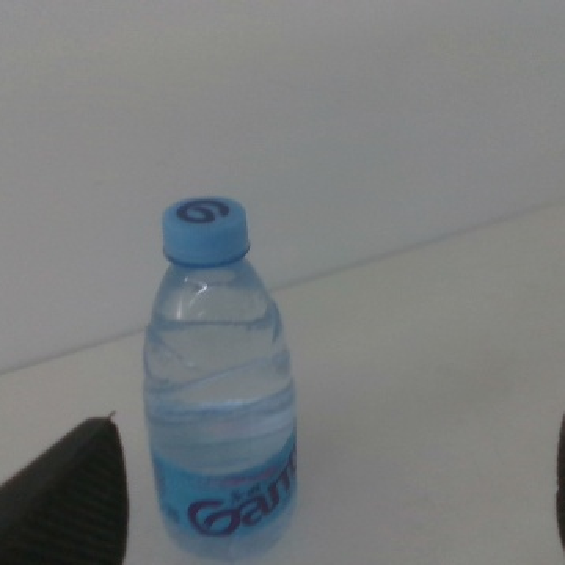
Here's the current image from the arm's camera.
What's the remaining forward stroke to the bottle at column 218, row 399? 5.8 inches
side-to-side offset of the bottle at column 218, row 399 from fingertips Left: 1.7 inches
